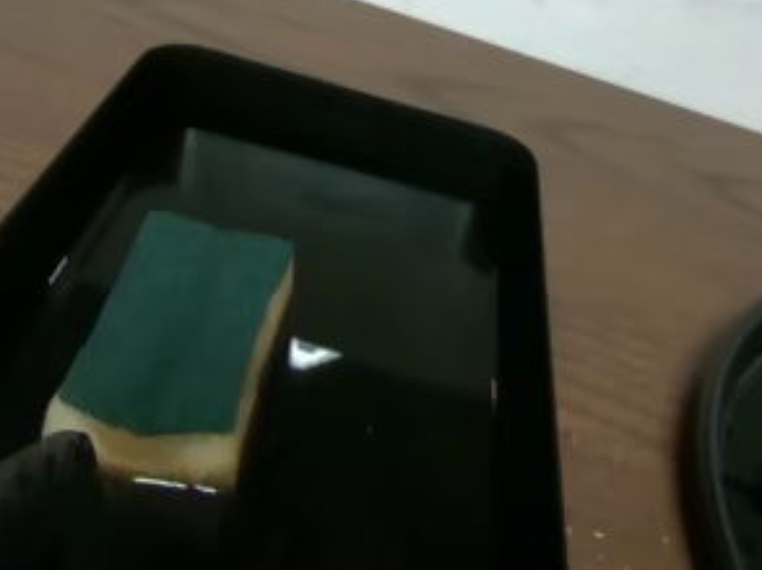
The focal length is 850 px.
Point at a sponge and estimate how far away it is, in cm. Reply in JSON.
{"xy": [162, 383], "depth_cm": 25.3}
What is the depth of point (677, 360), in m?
0.38
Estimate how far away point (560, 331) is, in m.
0.37
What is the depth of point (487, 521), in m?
0.28
